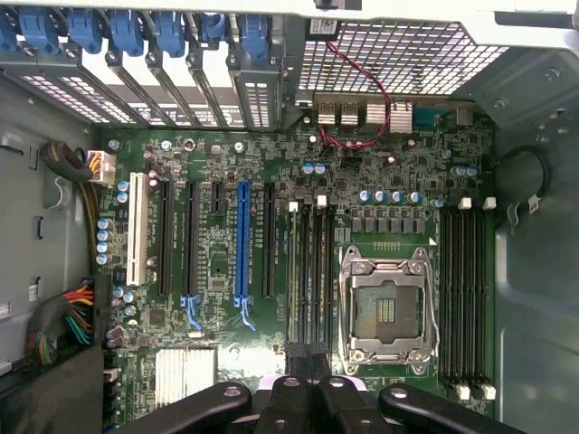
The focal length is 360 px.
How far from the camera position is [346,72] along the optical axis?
9.00 inches

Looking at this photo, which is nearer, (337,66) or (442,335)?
(337,66)

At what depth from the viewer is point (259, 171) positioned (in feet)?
0.96

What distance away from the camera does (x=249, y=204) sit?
0.28m

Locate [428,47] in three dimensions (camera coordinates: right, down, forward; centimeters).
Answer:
(7.7, -9.6, 19.4)

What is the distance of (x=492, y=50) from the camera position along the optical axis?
0.19 metres

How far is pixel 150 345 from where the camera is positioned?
11.13 inches

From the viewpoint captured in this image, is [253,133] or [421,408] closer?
[421,408]

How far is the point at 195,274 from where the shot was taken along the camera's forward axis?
0.932ft

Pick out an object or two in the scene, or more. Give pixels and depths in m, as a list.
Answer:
- silver processor socket (388, 312): 0.288 m

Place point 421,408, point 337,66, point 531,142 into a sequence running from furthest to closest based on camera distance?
point 531,142 → point 337,66 → point 421,408

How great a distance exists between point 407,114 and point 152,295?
0.800ft

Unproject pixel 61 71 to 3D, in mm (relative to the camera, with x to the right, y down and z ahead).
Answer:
(-120, -79, 187)

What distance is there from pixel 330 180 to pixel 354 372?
0.517ft

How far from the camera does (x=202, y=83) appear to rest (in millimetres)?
203

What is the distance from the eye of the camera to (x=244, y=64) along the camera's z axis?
18.3cm

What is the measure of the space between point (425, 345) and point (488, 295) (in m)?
0.07

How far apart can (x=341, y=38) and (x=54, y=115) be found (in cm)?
19.4
